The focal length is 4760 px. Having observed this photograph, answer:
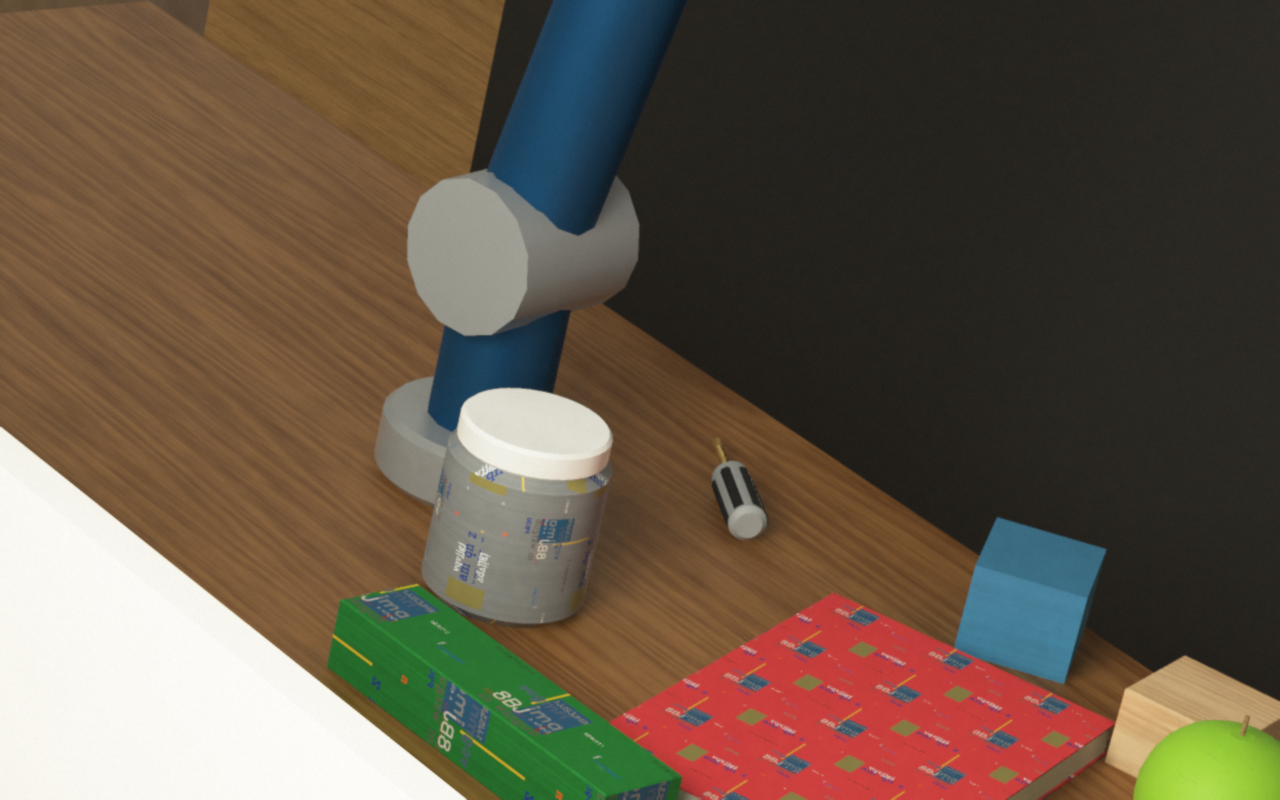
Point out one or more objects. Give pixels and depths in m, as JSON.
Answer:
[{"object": "jar", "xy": [518, 508], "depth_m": 2.341}, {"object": "box", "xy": [486, 704], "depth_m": 2.213}]

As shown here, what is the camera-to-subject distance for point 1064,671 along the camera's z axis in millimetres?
2442

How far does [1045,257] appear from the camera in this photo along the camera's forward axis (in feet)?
9.65

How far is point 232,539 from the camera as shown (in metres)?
2.40

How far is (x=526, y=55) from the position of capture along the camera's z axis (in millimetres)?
3290

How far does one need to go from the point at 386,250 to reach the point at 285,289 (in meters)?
0.10

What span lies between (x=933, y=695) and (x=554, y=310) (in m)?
0.29

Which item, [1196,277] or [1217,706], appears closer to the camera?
[1217,706]

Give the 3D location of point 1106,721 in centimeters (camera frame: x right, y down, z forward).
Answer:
(23.3, 16.0, 237.5)

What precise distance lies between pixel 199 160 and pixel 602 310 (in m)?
0.27

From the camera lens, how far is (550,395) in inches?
94.42

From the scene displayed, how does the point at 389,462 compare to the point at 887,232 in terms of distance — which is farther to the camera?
the point at 887,232

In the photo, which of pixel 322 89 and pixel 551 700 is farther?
pixel 322 89

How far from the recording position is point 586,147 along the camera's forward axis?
240.6cm

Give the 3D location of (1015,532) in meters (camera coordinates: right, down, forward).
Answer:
(0.196, 0.069, 2.480)

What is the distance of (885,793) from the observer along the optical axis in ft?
7.41

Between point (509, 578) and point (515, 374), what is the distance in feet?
0.49

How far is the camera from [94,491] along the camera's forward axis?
241.7 cm
